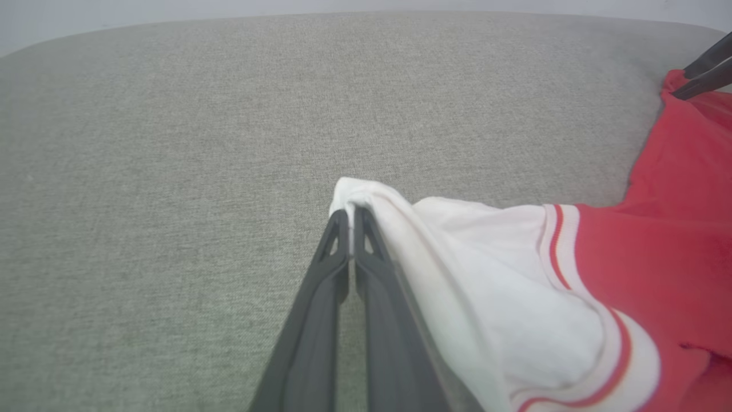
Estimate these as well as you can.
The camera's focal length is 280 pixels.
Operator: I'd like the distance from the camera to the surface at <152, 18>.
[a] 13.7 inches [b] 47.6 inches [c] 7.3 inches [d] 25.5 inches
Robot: a
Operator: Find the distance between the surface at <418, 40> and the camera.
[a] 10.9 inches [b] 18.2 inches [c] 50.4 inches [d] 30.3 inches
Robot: a
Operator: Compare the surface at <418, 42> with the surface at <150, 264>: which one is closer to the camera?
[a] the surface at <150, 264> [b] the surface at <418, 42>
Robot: a
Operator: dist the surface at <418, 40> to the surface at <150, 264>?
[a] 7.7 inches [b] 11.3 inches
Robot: b
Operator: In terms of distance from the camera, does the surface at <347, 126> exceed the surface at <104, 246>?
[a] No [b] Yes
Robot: b
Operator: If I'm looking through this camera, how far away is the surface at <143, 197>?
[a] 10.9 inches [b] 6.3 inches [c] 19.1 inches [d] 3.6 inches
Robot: b
